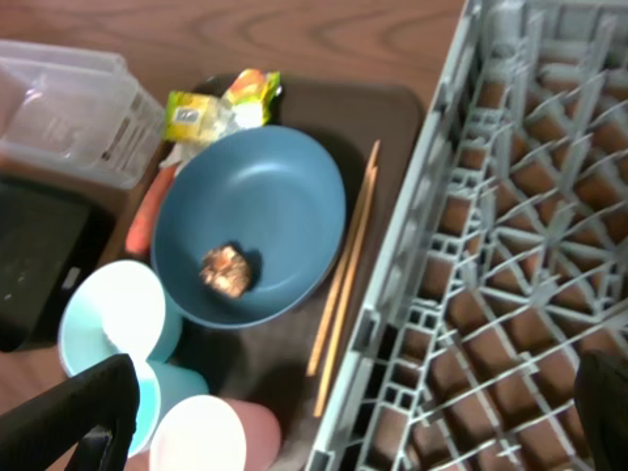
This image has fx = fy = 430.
To point straight at the cup at [216, 433], the robot's hand shifts in its camera picture down.
Compared with the jaws, the brown tray at [251, 360] is off to the left.
The cup at [216, 433] lies ahead of the gripper tips, along the gripper axis, by 14.6cm.
Taken left-right from the claw, the cup at [216, 433] is located 10.5cm to the left.
For the fingers to line up with the dark blue bowl at [254, 198], the hand should shift 11.6cm to the left.
The dark blue bowl at [254, 198] lies at roughly 46.1cm from the camera.
